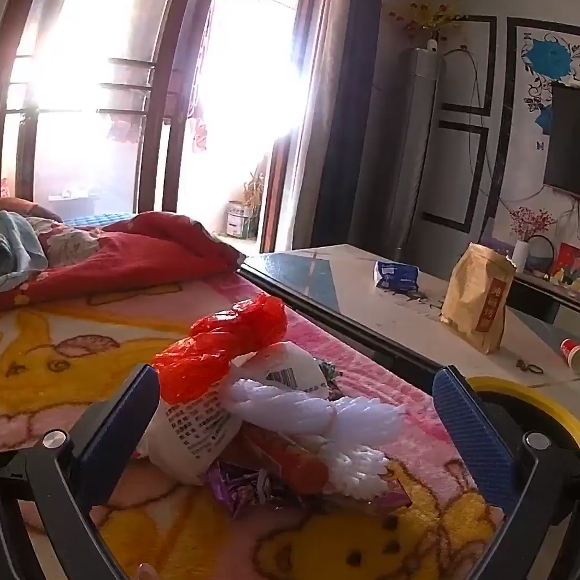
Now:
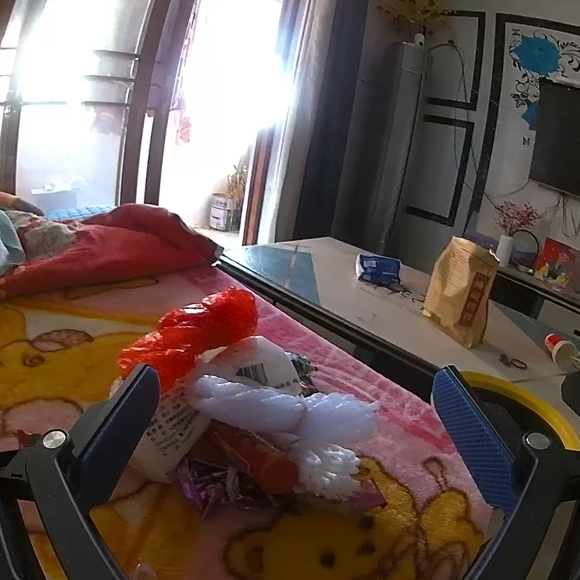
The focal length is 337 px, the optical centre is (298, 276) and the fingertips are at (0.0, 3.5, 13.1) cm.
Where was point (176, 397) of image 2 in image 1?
[209, 401]
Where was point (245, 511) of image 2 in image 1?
[275, 511]
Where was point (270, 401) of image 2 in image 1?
[303, 404]
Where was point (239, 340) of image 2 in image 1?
[269, 346]
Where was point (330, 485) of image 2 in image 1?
[360, 485]
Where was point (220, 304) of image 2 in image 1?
[251, 311]
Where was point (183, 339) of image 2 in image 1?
[217, 344]
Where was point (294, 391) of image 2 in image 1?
[322, 394]
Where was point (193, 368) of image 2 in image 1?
[227, 373]
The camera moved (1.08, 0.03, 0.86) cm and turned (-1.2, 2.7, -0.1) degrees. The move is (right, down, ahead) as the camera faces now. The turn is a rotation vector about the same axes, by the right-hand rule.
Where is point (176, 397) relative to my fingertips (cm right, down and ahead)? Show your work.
Match in image 1: (209, 401)
Lens distortion: too large to triangulate
Depth by eye ≈ 20.1 cm
Right of the camera ≈ -8.0 cm
Down from the camera ≈ 8.0 cm
From the fingertips = (right, down, depth) − fingertips = (-8.0, 8.0, 20.1) − (0.0, 3.5, 13.1) = (-8.0, 4.5, 7.0) cm
Is that point where the fingertips would close? no
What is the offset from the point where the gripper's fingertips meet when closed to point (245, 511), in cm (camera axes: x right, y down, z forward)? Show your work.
Match in image 1: (275, 511)
Lens distortion: too large to triangulate
Depth by eye ≈ 19.6 cm
Right of the camera ≈ -3.8 cm
Down from the camera ≈ 16.9 cm
From the fingertips = (right, down, depth) − fingertips = (-3.8, 16.9, 19.6) − (0.0, 3.5, 13.1) = (-3.8, 13.4, 6.5) cm
Is that point where the fingertips would close? no
